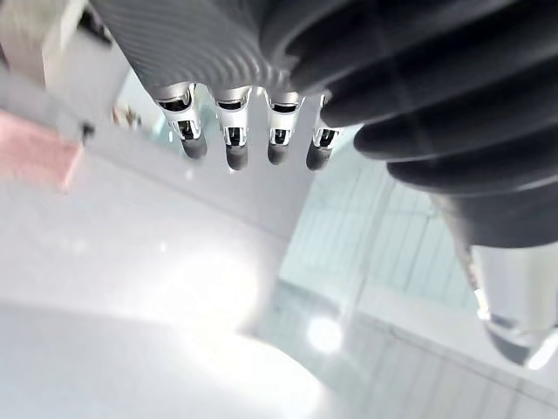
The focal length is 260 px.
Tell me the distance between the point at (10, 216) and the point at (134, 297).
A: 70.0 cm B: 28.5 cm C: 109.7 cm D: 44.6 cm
A: 70.0 cm
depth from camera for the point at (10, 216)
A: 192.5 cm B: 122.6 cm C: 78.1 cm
B: 122.6 cm
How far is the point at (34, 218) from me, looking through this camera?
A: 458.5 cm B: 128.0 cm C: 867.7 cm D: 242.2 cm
B: 128.0 cm
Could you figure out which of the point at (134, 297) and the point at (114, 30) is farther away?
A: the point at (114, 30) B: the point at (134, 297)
B: the point at (134, 297)
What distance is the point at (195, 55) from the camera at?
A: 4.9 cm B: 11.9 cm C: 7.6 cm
C: 7.6 cm
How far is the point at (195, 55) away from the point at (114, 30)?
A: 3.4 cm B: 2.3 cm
B: 2.3 cm
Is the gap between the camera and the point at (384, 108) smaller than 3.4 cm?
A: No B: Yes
A: No
